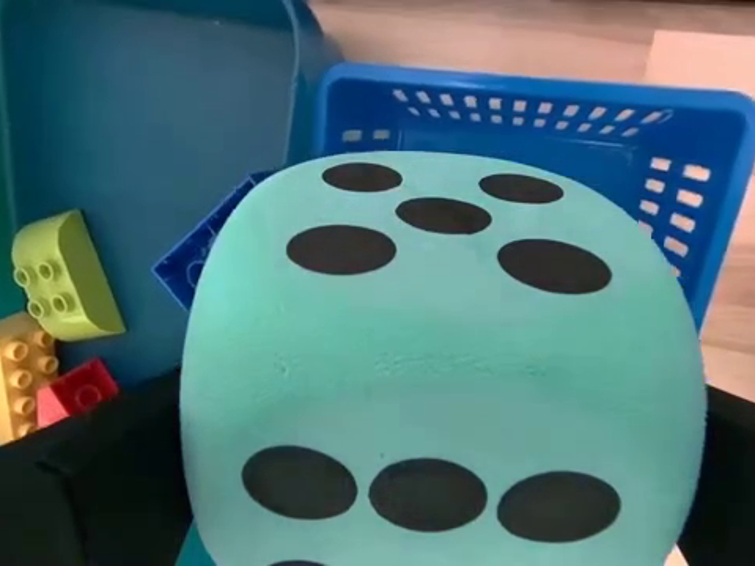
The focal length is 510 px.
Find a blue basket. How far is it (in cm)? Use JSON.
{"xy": [655, 143], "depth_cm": 16.0}
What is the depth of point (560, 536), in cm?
7.7
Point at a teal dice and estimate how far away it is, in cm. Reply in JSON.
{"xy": [445, 393], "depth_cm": 7.0}
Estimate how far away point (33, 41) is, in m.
0.225
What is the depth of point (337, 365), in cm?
7.1
